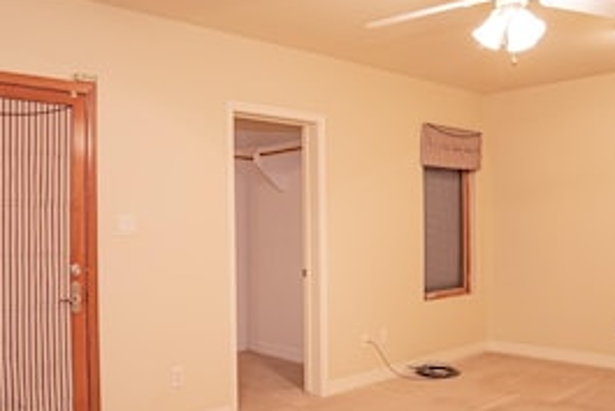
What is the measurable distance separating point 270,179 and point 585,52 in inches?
120

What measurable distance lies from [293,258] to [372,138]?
166cm

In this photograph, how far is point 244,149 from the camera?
6.31m

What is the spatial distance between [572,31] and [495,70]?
1.09 meters

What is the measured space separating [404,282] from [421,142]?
1255 mm

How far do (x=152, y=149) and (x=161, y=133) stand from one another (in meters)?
0.12

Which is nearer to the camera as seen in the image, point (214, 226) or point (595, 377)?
point (214, 226)

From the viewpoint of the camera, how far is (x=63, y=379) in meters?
3.28

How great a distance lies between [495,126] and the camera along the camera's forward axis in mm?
6173

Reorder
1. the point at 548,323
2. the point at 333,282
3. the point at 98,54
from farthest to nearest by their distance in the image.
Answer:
1. the point at 548,323
2. the point at 333,282
3. the point at 98,54

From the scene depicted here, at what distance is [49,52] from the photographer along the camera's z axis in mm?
3318

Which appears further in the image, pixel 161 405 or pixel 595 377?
pixel 595 377

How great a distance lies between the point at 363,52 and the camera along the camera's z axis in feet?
15.1

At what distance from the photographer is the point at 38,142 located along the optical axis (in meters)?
3.25

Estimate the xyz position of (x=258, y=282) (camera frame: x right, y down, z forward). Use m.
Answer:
(-0.53, 0.83, 6.48)

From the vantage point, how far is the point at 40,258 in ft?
10.6

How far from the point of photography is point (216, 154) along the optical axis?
3977 mm

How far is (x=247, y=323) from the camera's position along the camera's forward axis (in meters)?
6.61

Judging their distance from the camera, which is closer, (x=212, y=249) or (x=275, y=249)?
(x=212, y=249)

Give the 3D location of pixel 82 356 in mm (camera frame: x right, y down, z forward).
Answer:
(-1269, 853, 3356)

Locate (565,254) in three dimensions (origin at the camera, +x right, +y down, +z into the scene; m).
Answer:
(2.40, 0.46, 5.67)

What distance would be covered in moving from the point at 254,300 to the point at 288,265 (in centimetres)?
70

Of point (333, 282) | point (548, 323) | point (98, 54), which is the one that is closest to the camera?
point (98, 54)
